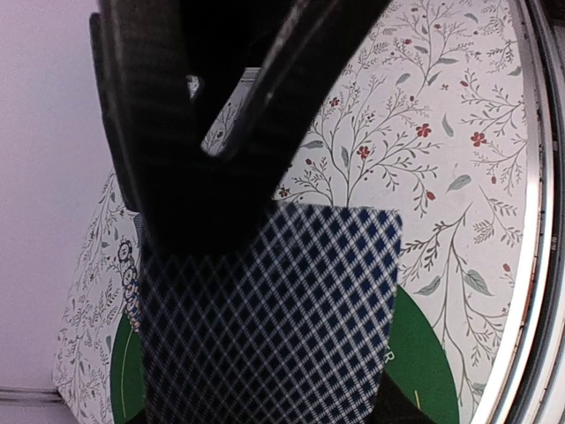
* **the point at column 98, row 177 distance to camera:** 56 cm.
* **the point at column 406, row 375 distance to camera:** 22 cm.
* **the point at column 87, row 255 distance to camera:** 52 cm.
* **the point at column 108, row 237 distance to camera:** 50 cm.
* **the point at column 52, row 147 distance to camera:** 46 cm.
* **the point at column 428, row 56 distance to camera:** 33 cm.
